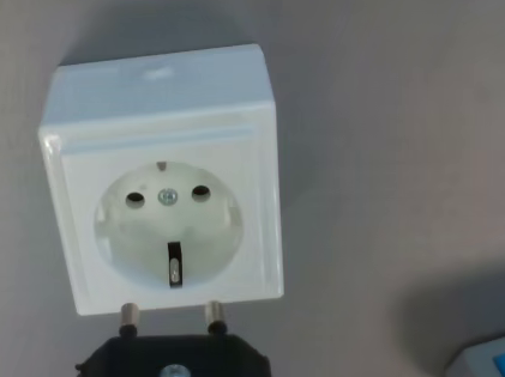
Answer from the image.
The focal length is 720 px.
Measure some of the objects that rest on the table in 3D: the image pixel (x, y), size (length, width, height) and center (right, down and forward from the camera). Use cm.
1. white power socket: [162, 172]; [6.1, 6.0, 5.1]; [-2.5, -0.4, 21.4] cm

